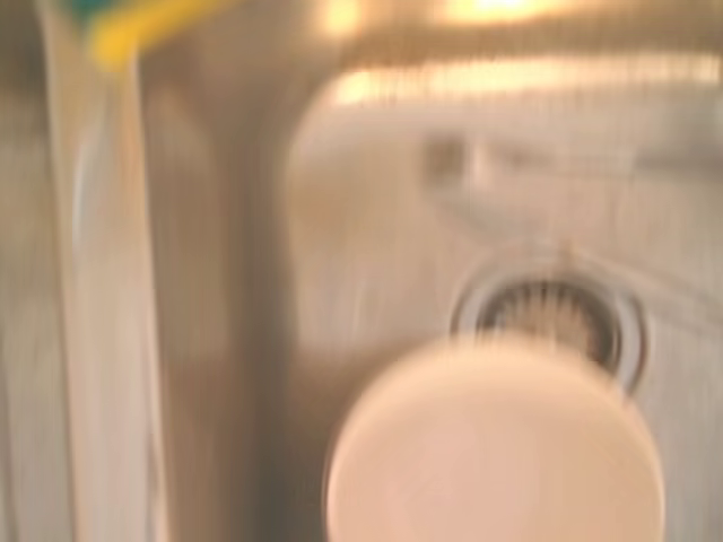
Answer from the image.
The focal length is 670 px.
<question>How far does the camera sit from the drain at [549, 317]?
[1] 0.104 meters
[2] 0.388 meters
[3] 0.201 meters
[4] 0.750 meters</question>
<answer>2</answer>
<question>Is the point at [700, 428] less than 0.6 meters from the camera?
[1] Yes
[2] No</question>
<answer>1</answer>
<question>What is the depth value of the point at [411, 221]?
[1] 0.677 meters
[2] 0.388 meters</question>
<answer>2</answer>
